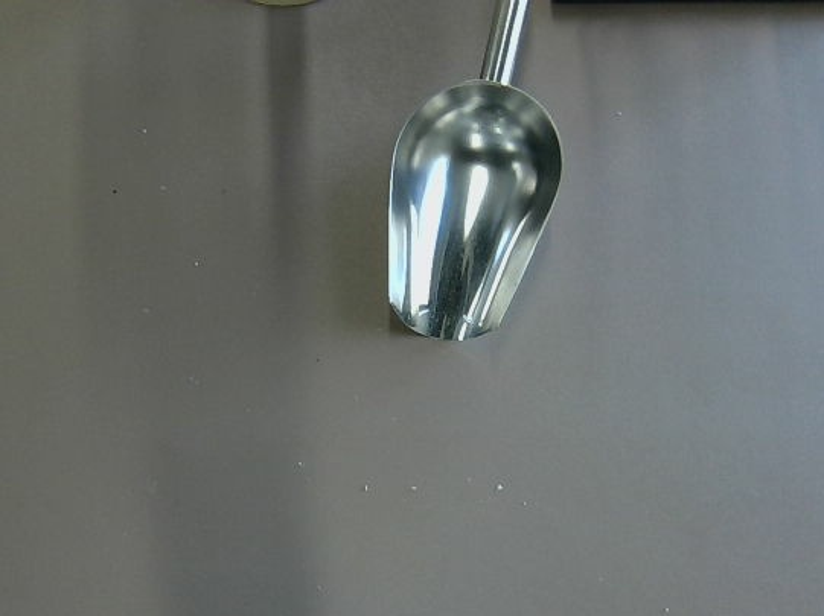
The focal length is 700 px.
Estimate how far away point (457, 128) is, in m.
0.41
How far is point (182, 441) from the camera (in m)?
0.43
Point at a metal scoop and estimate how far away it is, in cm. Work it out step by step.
Position in the image: (479, 151)
Endpoints: (392, 167), (560, 172)
Span in the image = √((560 - 392)² + (172 - 167)²) = 168 px
Actual span ≈ 9.5 cm
Distance = focal length × actual span / span in the image = 700 × 9.5 / 168 = 39.6 cm
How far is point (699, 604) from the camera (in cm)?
41.6
